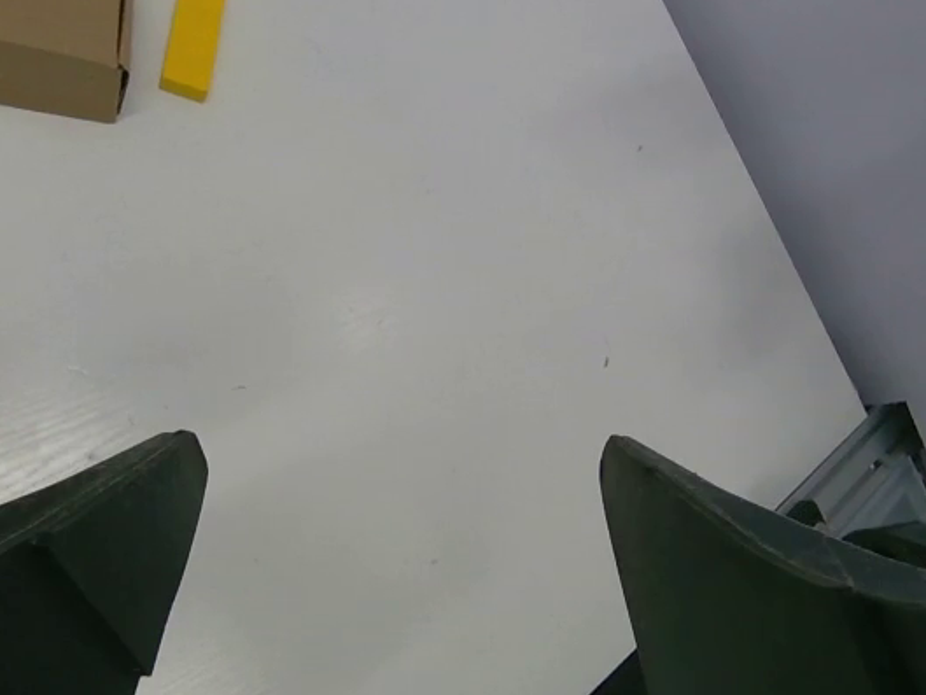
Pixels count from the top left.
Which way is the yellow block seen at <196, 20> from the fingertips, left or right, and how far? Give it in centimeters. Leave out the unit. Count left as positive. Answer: 14.7
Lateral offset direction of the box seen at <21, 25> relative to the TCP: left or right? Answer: left
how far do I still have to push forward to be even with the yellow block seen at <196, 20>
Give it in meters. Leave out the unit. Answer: 0.374
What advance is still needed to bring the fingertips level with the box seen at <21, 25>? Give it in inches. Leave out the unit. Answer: 11.0
